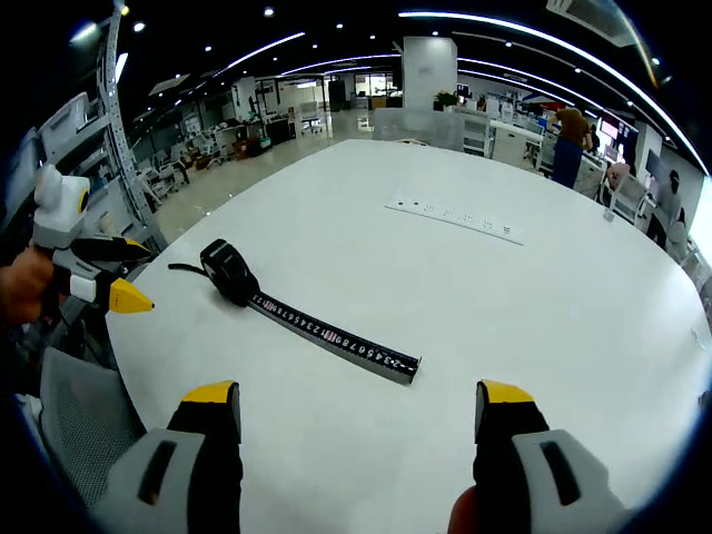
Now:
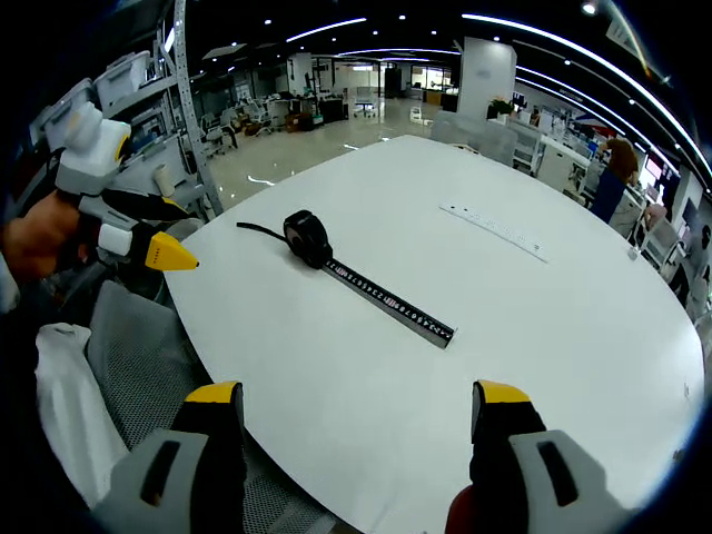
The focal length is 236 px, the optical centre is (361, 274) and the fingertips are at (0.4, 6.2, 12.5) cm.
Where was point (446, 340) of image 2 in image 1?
[410, 374]
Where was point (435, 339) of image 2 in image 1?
[395, 375]
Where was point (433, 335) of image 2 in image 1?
[391, 371]
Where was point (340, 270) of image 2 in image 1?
[269, 305]
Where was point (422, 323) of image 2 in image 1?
[373, 357]
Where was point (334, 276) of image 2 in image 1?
[262, 312]
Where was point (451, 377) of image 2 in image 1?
[421, 416]
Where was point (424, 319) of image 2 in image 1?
[376, 352]
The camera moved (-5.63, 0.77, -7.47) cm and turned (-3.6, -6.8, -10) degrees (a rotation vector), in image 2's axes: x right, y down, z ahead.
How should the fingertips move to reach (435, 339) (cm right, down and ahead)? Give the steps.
Match in image 1: (395, 375)
Lens distortion: too large to triangulate
Estimated depth ≈ 29.6 cm
Right of the camera ≈ 9.9 cm
Down from the camera ≈ 8.7 cm
Offset = (right, down, depth) − fingertips = (9.9, 8.7, 29.6) − (0.4, 6.2, 12.5) = (9.5, 2.5, 17.1) cm
Between the fingers? no
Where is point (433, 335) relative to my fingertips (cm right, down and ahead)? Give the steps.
Match in image 1: (391, 371)
Lens distortion: too large to triangulate
Estimated depth ≈ 29.6 cm
Right of the camera ≈ 9.5 cm
Down from the camera ≈ 8.0 cm
Offset = (right, down, depth) − fingertips = (9.5, 8.0, 29.6) − (0.4, 6.2, 12.5) = (9.1, 1.8, 17.1) cm
Between the fingers? no
